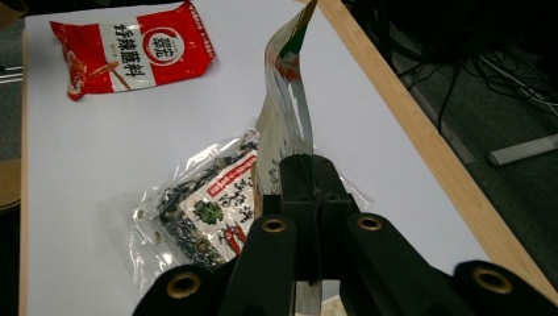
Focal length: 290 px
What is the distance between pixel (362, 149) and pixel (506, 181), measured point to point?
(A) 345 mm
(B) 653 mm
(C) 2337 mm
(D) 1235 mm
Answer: D
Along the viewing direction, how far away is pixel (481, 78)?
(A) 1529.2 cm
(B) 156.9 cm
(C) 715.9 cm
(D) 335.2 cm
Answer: B
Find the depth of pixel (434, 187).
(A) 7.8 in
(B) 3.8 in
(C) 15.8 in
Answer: C
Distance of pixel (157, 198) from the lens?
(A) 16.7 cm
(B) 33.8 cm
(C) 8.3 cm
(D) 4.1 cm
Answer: B
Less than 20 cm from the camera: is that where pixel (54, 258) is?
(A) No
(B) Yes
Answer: A
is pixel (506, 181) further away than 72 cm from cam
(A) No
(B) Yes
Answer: B
